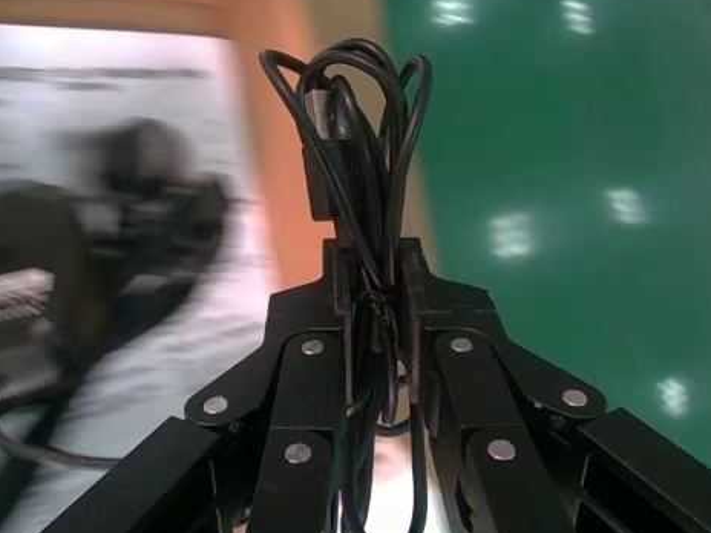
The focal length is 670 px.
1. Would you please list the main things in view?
There are black gripper linkages with silver-coloured round fasteners, bundled black cables, a glossy green surface, an orange-brown strip, and blurry dark objects on a whitish surface.
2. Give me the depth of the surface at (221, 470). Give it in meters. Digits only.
0.096
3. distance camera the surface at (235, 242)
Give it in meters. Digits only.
0.335
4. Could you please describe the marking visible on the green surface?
The glossy green surface has several bright white patches of reflected light.
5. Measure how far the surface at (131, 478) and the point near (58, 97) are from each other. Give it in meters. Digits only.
0.245
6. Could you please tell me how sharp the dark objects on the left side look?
Blurry and out of focus.
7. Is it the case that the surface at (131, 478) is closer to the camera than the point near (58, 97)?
yep
